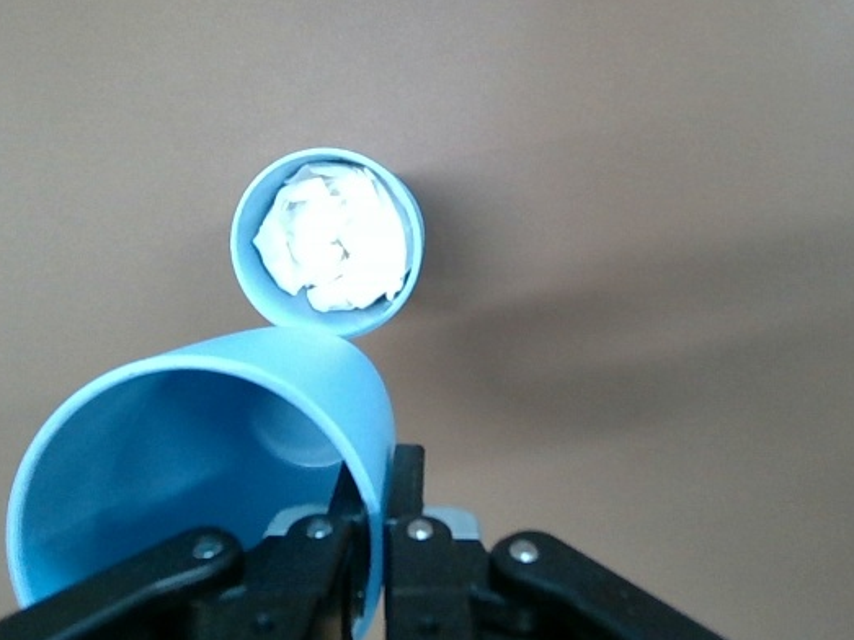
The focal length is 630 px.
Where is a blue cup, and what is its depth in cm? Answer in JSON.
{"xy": [198, 471], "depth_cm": 18.3}
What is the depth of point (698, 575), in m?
0.371
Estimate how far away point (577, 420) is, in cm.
36.6
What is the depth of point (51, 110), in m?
0.368
